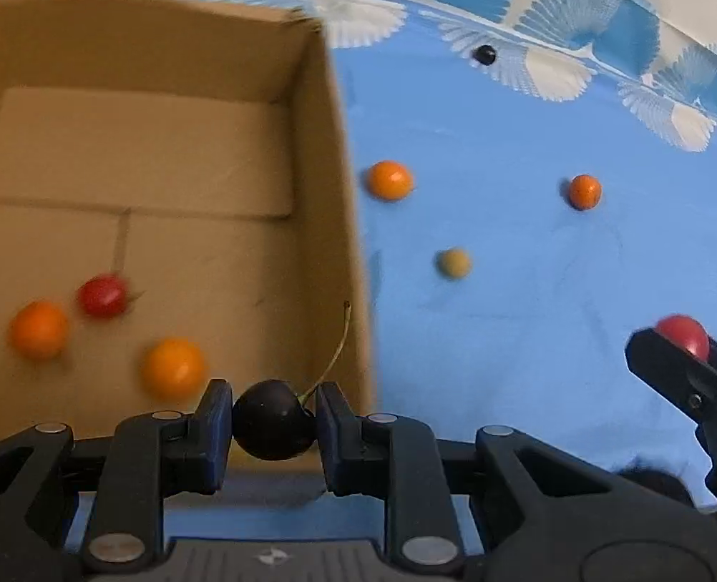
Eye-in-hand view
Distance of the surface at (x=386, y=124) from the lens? The camera is 53.0cm from the surface at (x=386, y=124).
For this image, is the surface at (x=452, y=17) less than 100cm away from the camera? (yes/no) yes
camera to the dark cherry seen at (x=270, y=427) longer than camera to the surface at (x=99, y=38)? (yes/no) no
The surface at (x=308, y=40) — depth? It's roughly 39.7cm from the lens.
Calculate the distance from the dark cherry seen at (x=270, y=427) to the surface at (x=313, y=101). They're about 31.4cm apart.
